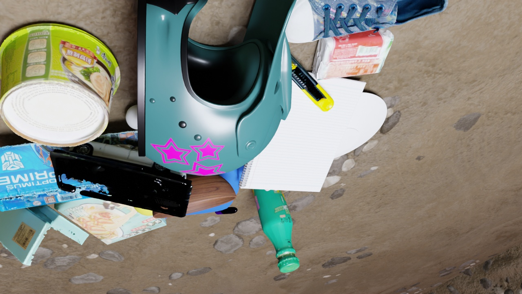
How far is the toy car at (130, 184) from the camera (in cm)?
55.3
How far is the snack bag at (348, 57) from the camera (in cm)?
59.5
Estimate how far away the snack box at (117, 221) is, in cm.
77.3
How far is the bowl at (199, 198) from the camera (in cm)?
66.4
